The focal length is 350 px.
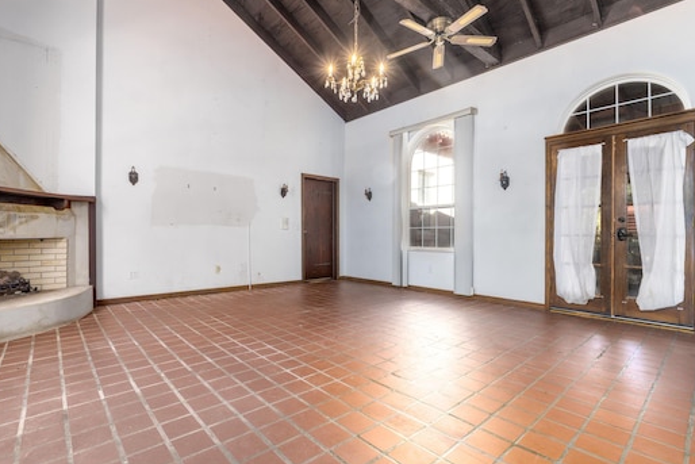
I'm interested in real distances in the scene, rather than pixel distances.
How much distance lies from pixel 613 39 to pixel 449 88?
218cm

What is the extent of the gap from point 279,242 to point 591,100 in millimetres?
5267

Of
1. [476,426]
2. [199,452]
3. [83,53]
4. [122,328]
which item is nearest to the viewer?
[199,452]

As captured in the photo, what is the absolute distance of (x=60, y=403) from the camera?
205 centimetres

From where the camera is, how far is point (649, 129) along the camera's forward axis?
4157 mm

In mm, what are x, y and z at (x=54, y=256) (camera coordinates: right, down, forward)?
(-3757, 315, 4236)

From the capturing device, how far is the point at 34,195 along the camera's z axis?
147 inches

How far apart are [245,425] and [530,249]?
4.51m

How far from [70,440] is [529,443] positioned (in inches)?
92.2

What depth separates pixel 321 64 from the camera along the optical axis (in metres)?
6.70

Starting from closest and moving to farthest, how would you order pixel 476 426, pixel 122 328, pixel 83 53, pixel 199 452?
pixel 199 452, pixel 476 426, pixel 122 328, pixel 83 53

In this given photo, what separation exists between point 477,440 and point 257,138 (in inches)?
232

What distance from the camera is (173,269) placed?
539 cm

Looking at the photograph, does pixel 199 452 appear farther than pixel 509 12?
No

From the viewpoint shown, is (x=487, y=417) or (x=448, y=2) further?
(x=448, y=2)

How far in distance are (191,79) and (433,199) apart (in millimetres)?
4606

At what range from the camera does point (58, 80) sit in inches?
173

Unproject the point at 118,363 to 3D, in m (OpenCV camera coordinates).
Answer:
(-1.87, 1.06, 2.70)

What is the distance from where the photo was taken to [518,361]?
2.93 metres

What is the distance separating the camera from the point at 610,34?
4.41 metres

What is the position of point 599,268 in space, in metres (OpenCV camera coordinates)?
(3.12, 0.46, 4.51)

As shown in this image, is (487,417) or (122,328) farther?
(122,328)

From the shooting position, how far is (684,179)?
12.9 feet
